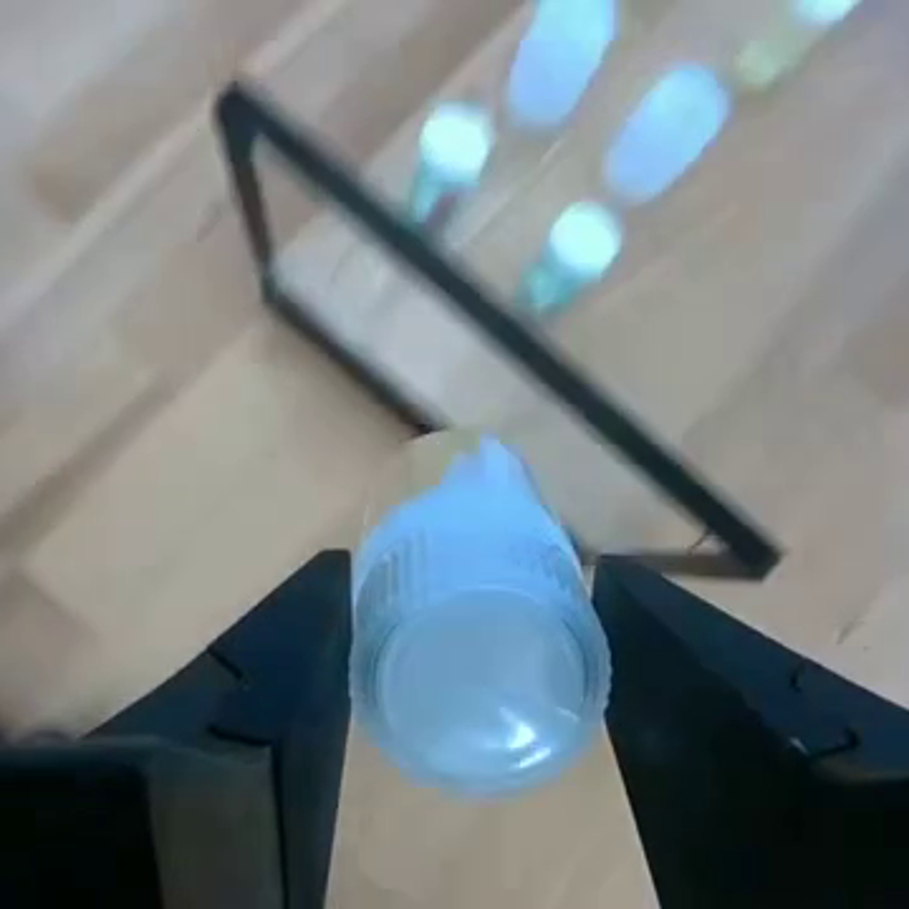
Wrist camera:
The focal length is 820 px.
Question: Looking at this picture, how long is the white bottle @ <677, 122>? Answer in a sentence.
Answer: Taking its longest dimension, the white bottle @ <677, 122> measures about 6.3 cm.

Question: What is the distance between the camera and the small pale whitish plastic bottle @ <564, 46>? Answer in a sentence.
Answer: The camera's distance to the small pale whitish plastic bottle @ <564, 46> comes out to 32.3 cm.

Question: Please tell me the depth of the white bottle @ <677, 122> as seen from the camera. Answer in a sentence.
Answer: Looking through the camera, the white bottle @ <677, 122> is about 32.2 cm away.

